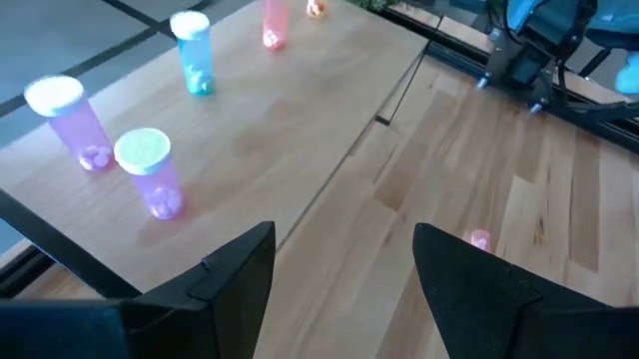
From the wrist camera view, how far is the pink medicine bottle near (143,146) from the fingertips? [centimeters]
12.2 centimeters
